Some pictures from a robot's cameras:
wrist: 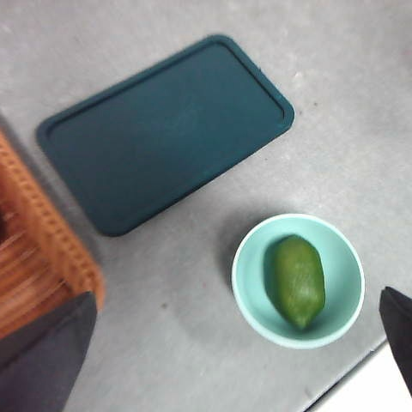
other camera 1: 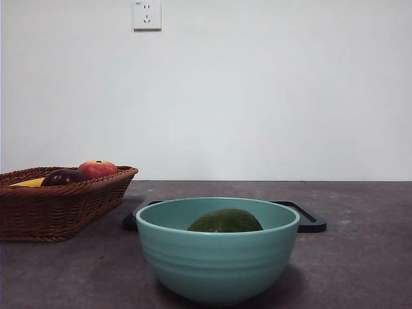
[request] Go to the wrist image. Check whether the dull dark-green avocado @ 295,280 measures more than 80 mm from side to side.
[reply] no
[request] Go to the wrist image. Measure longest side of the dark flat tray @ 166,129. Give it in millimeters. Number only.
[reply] 266
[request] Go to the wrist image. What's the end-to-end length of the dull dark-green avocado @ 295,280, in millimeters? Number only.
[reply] 87
